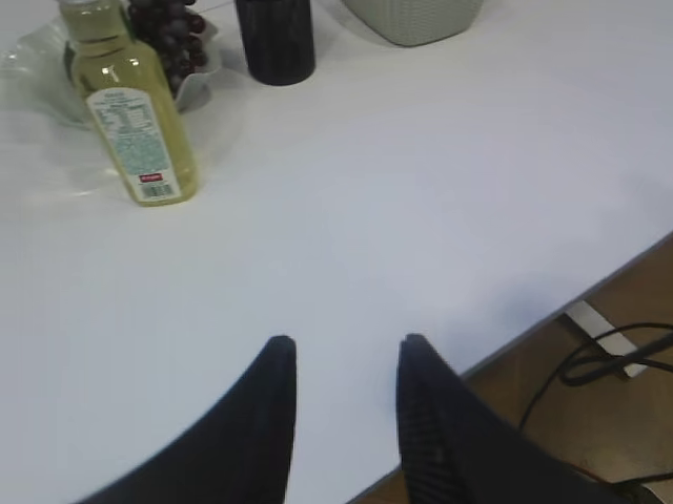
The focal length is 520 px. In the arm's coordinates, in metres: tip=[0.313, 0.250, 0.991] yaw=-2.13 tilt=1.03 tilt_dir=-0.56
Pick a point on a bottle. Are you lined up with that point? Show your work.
Bottle: pixel (137, 126)
Spot straight below the gripper: below the picture
Gap right in the picture ≈ -0.157 m
Gap up in the picture ≈ 0.263 m
Picture right, in the arm's axes = (cos(yaw), sin(yaw)) = (cos(-2.13), sin(-2.13)) = (-0.531, -0.848)
Picture up, in the arm's axes = (-sin(yaw), cos(yaw)) = (0.848, -0.531)
Move = gap right * picture right + gap up * picture up = -0.157 * (-0.531, -0.848) + 0.263 * (0.848, -0.531) = (0.306, -0.007) m
New position = tip + move = (0.313, 0.250) + (0.306, -0.007) = (0.619, 0.243) m
Length of the move = sqrt(0.306^2 + (-0.007)^2) = 0.306 m
Lined up (within 0.02 m)? 0.306 >= 0.02, so no
